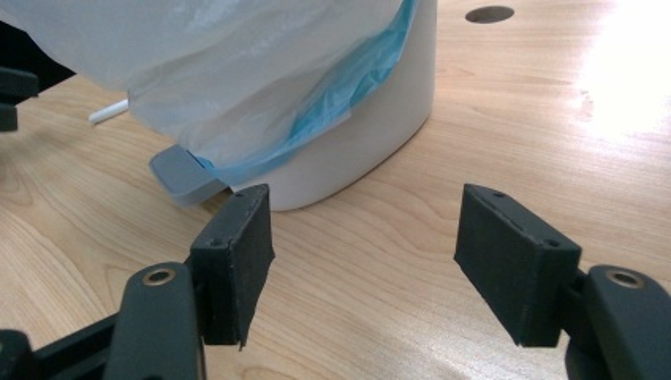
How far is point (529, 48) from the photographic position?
0.997ft

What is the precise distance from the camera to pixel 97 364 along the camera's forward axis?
0.060 m

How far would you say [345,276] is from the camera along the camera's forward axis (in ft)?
0.590

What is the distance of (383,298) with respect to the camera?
0.166m

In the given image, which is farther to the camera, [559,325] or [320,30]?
[320,30]

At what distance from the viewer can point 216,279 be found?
0.229 feet

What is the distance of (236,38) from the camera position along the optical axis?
129mm

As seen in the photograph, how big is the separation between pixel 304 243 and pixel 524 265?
142 mm

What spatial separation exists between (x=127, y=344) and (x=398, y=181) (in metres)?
0.186

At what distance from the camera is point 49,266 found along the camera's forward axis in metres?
0.232

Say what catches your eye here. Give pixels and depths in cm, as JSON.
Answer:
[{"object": "grey pedal", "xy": [182, 174], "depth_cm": 22.2}, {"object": "thin plastic liner", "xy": [238, 72], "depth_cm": 14.0}]

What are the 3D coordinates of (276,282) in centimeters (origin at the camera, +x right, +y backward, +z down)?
(-3.2, -18.5, 5.0)

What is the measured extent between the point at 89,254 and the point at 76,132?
0.220 meters

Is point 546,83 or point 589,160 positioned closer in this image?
point 589,160

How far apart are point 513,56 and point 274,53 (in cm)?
25.0

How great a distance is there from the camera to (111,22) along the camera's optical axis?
0.431 ft

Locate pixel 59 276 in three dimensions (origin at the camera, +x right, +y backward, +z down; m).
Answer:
(-0.180, -0.223, 0.057)

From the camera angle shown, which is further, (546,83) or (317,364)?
(546,83)
